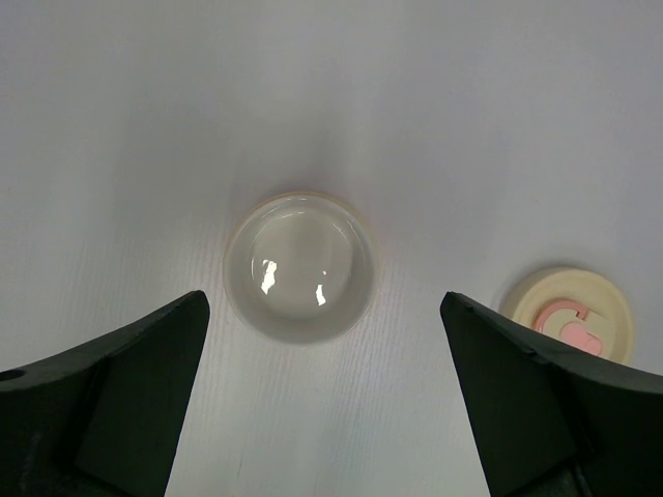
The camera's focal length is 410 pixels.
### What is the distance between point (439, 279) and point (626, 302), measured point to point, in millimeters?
They're about 166mm apart.

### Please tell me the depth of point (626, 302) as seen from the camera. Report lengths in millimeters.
Its depth is about 350mm.

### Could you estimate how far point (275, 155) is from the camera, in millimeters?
The depth is 333mm.

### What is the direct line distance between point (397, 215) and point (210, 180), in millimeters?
roughly 158mm

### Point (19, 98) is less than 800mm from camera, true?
yep

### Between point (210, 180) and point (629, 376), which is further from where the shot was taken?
point (210, 180)

